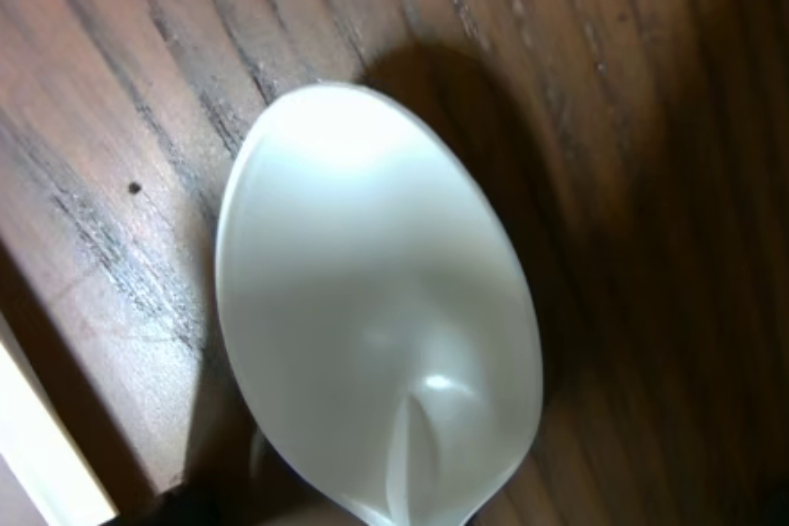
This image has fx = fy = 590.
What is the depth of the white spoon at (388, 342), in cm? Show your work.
Actual size ≈ 6.2 cm
Endpoints: (270, 107), (474, 513)
Apparent size = √((474 - 270)² + (513 - 107)²) = 454 px
Depth = focal length × actual size / apparent size = 590 × 6.2 / 454 = 8.1 cm
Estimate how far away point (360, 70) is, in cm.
6.6
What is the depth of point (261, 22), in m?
0.06
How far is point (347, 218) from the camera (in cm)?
6.9
